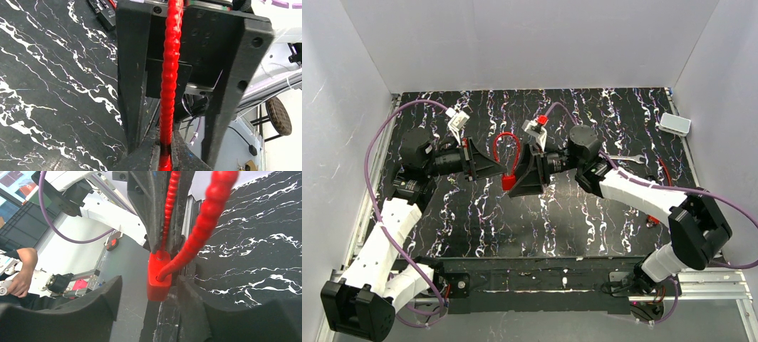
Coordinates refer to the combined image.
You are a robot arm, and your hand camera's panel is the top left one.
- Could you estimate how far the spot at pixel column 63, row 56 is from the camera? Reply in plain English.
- The spot at pixel column 63, row 56 sits about 50.6 centimeters away.
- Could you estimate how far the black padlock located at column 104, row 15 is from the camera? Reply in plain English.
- The black padlock located at column 104, row 15 sits about 61.9 centimeters away.
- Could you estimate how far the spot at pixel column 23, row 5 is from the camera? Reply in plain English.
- The spot at pixel column 23, row 5 sits about 49.2 centimeters away.
